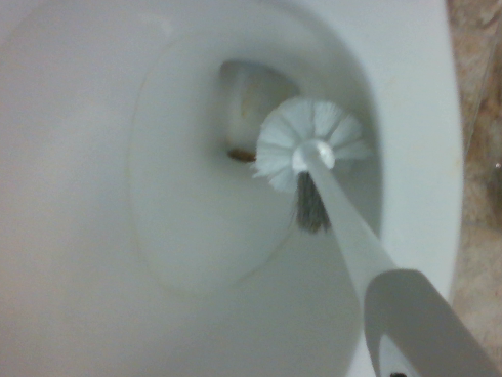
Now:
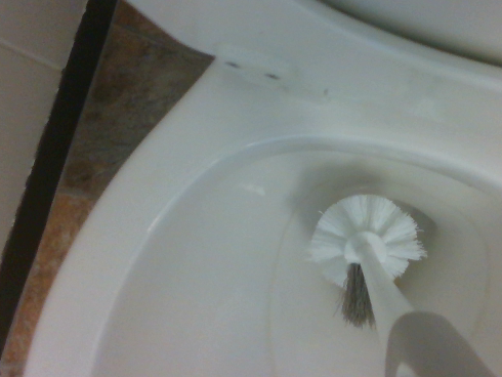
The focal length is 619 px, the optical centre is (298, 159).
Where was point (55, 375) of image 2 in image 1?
out of view
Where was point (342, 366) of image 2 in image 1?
[210, 217]
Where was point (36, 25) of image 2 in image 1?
out of view
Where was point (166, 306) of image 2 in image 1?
[4, 149]
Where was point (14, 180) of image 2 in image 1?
out of view
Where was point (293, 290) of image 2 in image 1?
[160, 150]
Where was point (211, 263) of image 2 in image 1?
[56, 114]
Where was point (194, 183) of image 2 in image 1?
out of view
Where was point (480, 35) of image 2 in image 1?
out of view
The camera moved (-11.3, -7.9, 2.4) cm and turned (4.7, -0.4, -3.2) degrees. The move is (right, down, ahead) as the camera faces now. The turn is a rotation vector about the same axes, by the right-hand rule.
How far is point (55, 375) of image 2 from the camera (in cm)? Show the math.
In image 1: out of view, so can't triangulate
Depth ≈ 33.8 cm
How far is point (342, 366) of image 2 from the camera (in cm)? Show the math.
In image 1: (210, 217)
Lens distortion: small
With the camera's turn undone = (210, 217) rotated by (-4.7, 0.4, 3.2) degrees = (209, 264)
Disparity in x = 209 - 342 = -133 px
Pixels from centre = 209 - 298 = -89 px
Depth = (focal length × move right - pixels from centre × move ahead) / disparity = (619 × (-11.3) - (-89) × 2.4) / (-133) = (-6994.7 - (-213.6)) / (-133) = -6781.1 / (-133) = 51.0 cm
